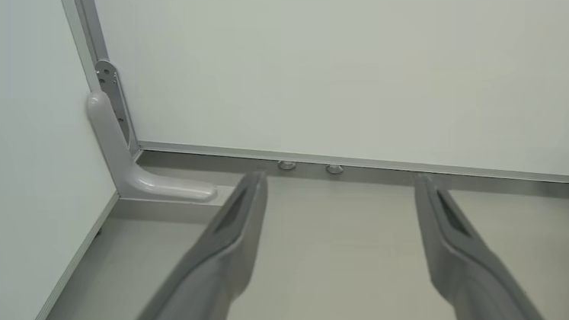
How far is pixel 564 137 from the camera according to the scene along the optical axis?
0.636 metres

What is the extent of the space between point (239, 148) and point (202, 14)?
9.75 inches

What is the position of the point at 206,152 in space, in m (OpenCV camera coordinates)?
(-0.142, -0.015, 0.729)

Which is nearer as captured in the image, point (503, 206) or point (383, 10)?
point (383, 10)

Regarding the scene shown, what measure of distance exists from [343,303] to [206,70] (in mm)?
427

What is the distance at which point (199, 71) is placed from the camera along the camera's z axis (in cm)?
62.4

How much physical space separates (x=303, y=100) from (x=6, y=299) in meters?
0.466

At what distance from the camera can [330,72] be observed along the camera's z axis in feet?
1.977

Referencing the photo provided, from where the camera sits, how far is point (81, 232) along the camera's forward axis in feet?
1.763

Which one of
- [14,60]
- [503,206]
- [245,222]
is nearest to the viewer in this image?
[245,222]

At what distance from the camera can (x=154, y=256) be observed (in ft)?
2.064

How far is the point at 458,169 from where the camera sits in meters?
0.704

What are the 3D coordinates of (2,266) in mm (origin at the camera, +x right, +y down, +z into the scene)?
(-282, 107, 401)

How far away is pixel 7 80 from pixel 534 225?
0.847 m

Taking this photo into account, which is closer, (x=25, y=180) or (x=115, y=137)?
(x=25, y=180)

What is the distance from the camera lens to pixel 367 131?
66.7cm

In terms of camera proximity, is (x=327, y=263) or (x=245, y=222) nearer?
(x=245, y=222)

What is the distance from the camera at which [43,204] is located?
457 mm

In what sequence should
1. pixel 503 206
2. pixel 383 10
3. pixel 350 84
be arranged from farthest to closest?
pixel 503 206
pixel 350 84
pixel 383 10

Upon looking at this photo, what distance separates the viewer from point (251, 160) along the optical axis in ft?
2.647

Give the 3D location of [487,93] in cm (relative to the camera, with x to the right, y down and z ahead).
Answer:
(34.6, -11.4, 59.7)

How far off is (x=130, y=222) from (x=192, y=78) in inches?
10.70

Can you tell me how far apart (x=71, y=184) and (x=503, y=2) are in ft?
2.102
